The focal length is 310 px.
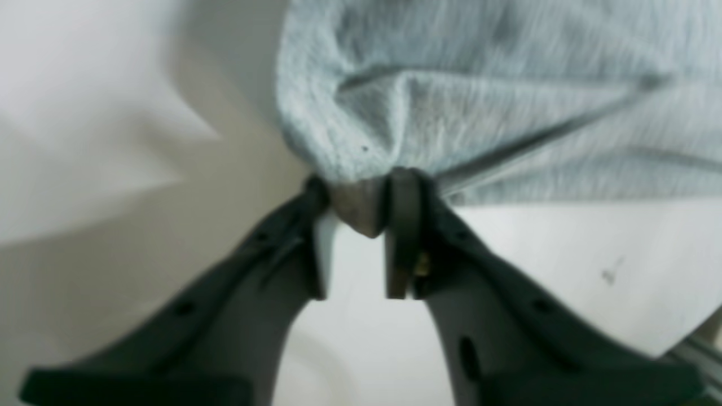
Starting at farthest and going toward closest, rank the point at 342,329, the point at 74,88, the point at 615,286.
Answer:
the point at 615,286 > the point at 342,329 > the point at 74,88

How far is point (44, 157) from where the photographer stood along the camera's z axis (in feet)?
0.319

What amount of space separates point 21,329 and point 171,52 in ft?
0.374

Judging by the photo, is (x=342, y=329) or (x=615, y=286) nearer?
(x=342, y=329)

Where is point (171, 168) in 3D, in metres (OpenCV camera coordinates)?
(-0.070, -0.014, 0.110)

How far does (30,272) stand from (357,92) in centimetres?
13.1

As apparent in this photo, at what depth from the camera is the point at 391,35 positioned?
0.366 ft

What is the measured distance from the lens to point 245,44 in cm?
10.7

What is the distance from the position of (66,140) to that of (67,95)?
1.4 centimetres

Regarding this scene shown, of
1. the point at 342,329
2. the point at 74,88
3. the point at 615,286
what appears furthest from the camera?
the point at 615,286

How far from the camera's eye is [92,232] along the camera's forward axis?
108 millimetres

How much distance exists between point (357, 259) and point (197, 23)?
0.360ft

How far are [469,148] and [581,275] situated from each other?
13.8 cm

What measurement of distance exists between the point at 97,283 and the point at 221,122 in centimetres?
7.6

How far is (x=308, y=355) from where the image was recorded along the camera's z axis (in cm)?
15.1

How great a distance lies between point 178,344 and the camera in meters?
0.051

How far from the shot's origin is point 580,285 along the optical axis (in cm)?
20.3

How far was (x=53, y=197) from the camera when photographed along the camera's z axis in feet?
0.331

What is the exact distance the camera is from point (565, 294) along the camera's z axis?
0.201 m

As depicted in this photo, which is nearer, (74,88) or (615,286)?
(74,88)

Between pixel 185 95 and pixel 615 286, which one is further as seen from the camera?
pixel 615 286

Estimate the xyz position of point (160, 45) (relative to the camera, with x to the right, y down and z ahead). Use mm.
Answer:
(-68, -53, 99)

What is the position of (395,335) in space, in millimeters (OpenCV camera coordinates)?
(15, 68, 162)
